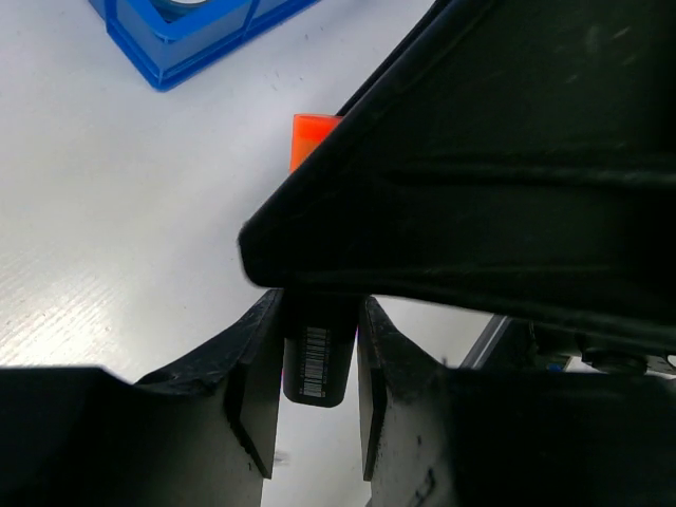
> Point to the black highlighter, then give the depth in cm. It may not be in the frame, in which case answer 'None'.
(317, 359), 14.6 cm
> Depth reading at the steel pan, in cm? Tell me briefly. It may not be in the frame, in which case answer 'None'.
None
